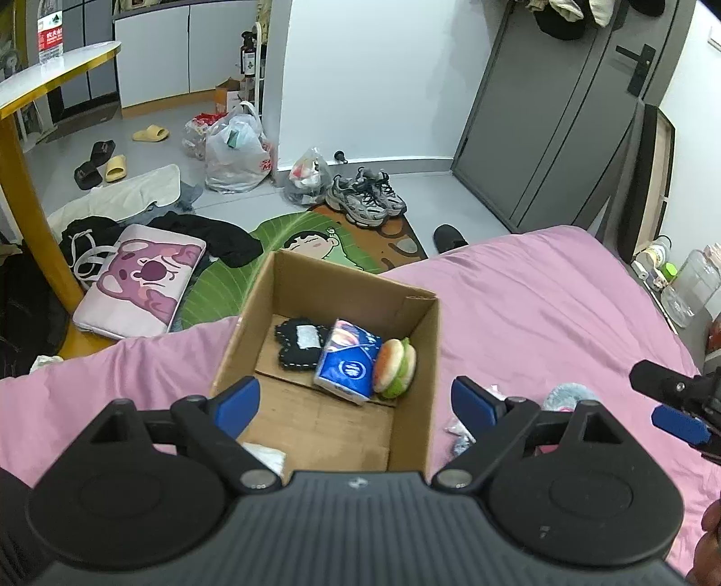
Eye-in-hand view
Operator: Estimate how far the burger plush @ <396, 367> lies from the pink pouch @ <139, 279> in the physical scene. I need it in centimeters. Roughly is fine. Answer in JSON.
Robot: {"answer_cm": 77}
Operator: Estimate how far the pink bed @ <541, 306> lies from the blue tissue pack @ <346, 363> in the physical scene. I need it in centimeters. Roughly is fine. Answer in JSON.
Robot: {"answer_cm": 29}
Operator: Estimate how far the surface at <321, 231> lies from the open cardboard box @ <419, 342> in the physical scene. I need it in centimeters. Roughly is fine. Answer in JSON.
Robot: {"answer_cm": 88}
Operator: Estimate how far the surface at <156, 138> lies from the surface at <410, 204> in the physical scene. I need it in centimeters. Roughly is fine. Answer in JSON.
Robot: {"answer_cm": 132}
